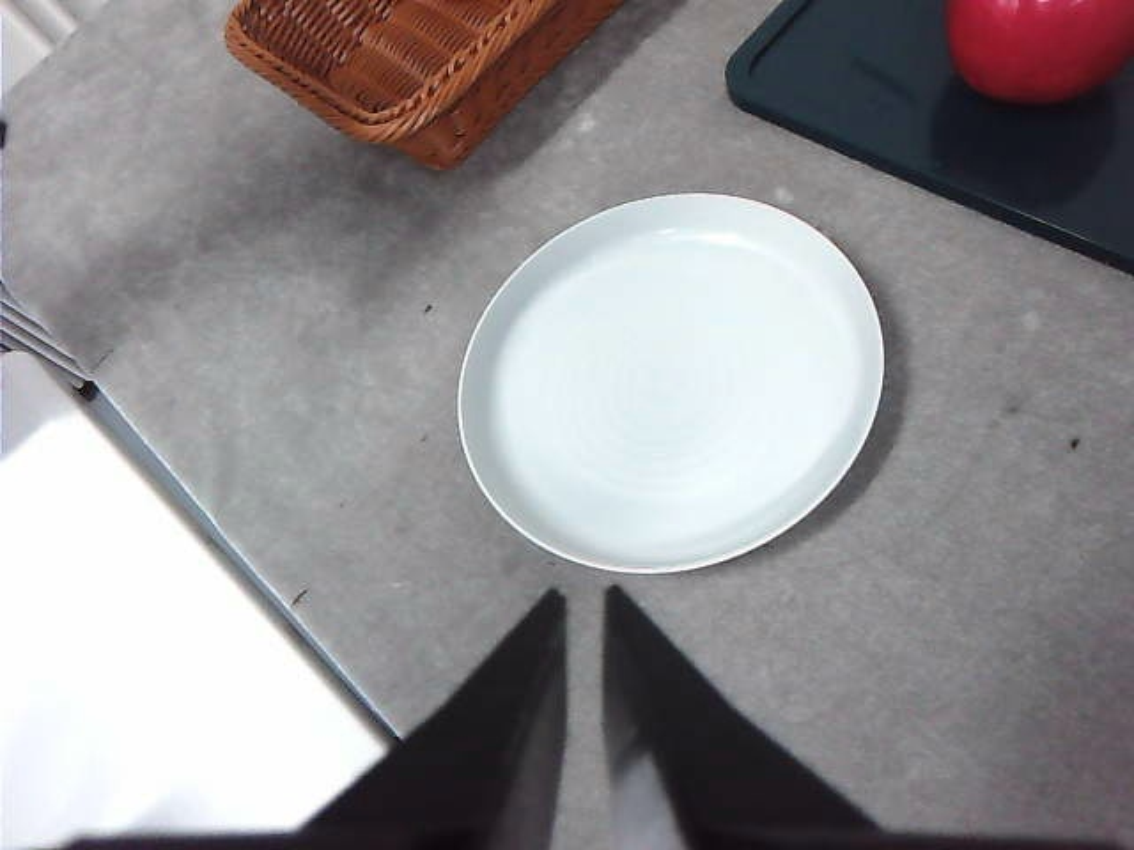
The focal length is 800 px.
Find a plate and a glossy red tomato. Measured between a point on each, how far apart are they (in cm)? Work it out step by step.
Plate: pixel (670, 390), depth ≈ 35.5 cm
Glossy red tomato: pixel (1025, 52), depth ≈ 32.5 cm
Difference across the image ≈ 19.5 cm
Depth difference = 35.5 - 32.5 = 3.0 cm
Distance = sqrt(difference across the image^2 + depth difference^2) = sqrt(19.5^2 + 3.0^2) = 19.7 cm
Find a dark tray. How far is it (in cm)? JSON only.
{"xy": [856, 75], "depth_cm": 40.0}
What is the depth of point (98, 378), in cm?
47.1
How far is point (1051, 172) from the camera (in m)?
0.345
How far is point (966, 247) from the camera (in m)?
0.347
